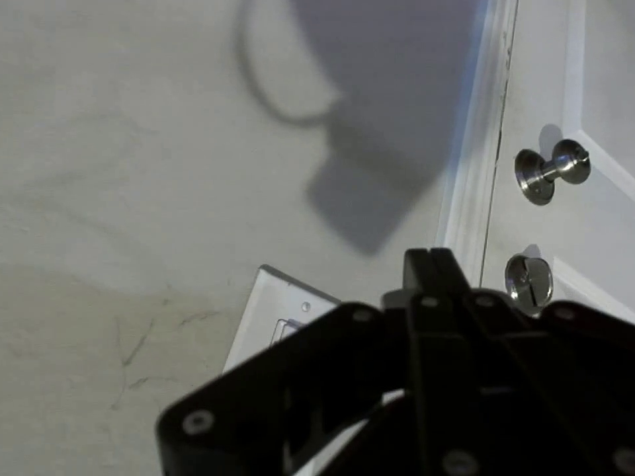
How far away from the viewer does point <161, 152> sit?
Approx. 32.1cm

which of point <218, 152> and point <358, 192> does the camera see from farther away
Point <358, 192>

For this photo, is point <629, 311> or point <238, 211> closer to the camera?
Point <238, 211>

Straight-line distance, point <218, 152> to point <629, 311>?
Approx. 55.2cm

